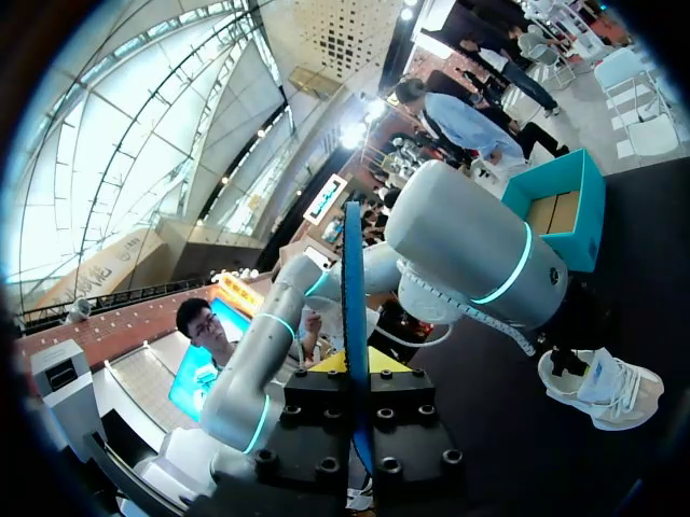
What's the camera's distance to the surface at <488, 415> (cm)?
It's about 39.2 centimeters away.
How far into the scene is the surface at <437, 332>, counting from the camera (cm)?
Maybe 86.0 centimeters.
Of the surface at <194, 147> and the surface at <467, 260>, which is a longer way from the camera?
The surface at <194, 147> sits farther back.
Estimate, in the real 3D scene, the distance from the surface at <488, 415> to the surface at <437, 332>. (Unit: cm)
roughly 47.6 centimeters
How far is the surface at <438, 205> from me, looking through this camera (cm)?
Estimated at 15.7 centimeters.
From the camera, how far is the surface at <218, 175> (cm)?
449.6 centimeters.
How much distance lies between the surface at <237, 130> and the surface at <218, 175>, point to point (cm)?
I'd say 119.6 centimeters.
